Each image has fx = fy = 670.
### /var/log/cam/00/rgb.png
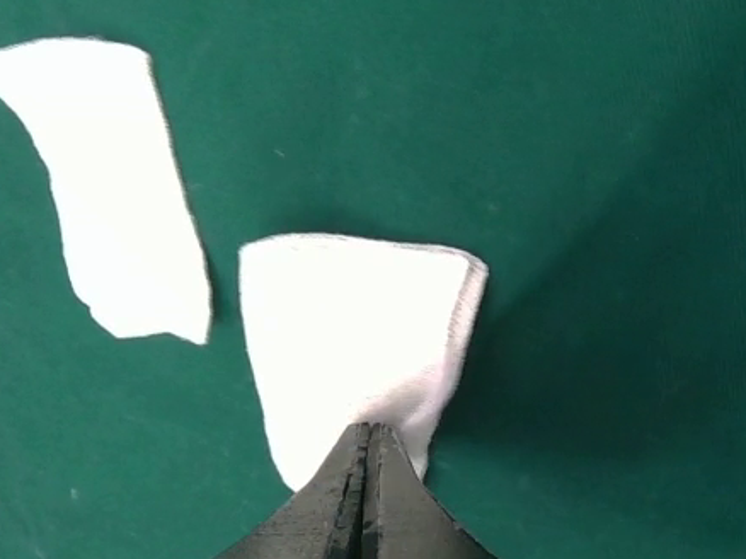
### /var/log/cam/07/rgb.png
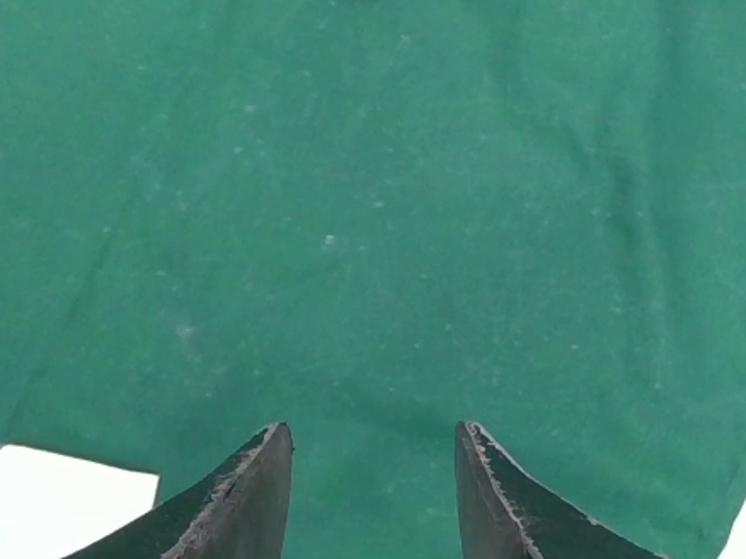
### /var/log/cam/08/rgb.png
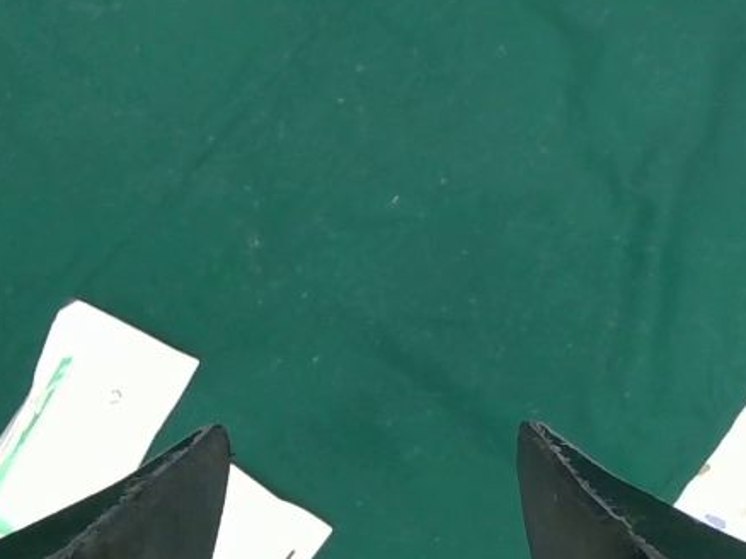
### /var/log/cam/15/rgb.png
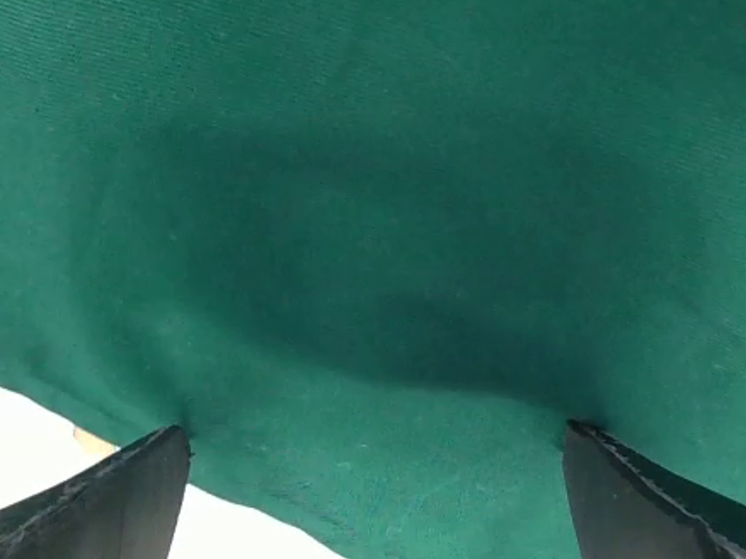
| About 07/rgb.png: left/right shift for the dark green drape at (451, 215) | right 2.6 centimeters |
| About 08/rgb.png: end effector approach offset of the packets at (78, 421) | 7.2 centimeters |
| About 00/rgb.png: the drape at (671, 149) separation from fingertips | 8.4 centimeters |
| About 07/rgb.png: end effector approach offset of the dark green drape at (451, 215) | 13.0 centimeters |
